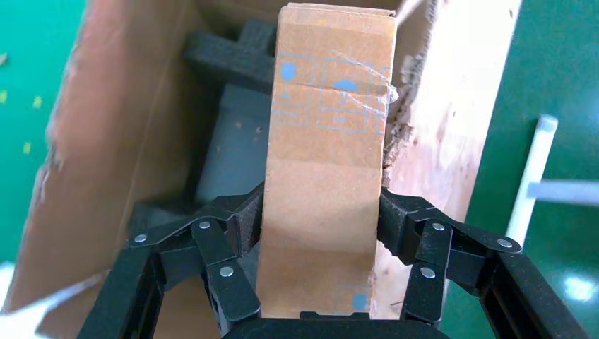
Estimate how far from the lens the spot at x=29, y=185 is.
Approx. 46.8 cm
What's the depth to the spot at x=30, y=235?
Approx. 26.5 cm
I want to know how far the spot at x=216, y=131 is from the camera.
Approx. 51.6 cm
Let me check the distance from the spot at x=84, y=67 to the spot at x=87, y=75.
Approx. 0.9 cm
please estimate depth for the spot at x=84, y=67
Approx. 26.7 cm
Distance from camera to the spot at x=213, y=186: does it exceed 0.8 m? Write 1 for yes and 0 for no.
0
